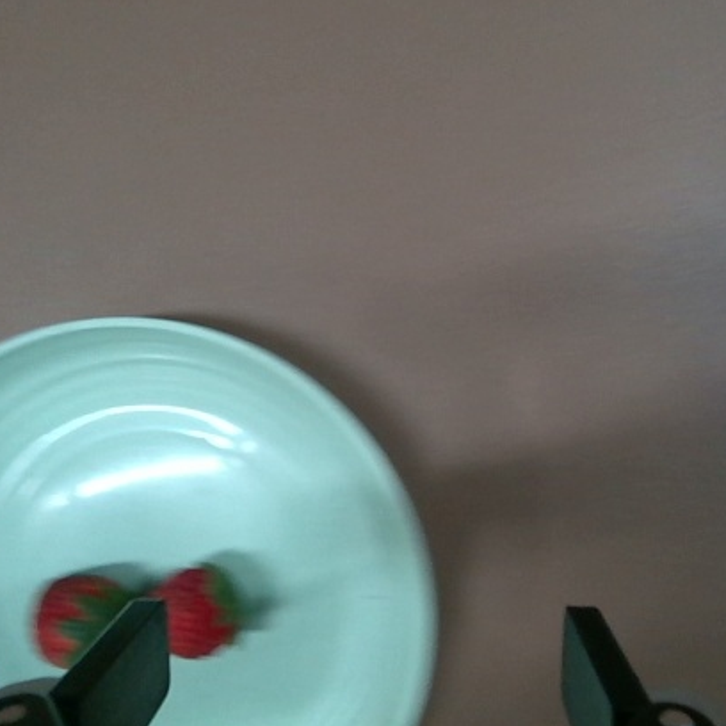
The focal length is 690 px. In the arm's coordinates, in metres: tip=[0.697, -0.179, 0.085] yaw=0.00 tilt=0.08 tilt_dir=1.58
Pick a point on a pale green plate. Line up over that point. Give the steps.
Pale green plate: at (191, 413)
Going straight down, the gripper lands at: (380, 566)
Error right in the image ~ -0.066 m
Error up in the image ~ 0.053 m
Image right, in the arm's axes = (cos(yaw), sin(yaw)) = (cos(0.00), sin(0.00)) = (1.000, 0.000)
Image up, in the arm's axes = (-sin(yaw), cos(yaw)) = (0.000, 1.000)
Move = error right * image right + error up * image up = -0.066 * (1.000, 0.000) + 0.053 * (0.000, 1.000) = (-0.066, 0.053) m
New position = tip + move = (0.697, -0.179) + (-0.066, 0.053) = (0.631, -0.126) m
Distance to move = sqrt((-0.066)**2 + 0.053**2) = 0.085 m
Already lined up (within 0.02 m)? 0.085 >= 0.02, so no
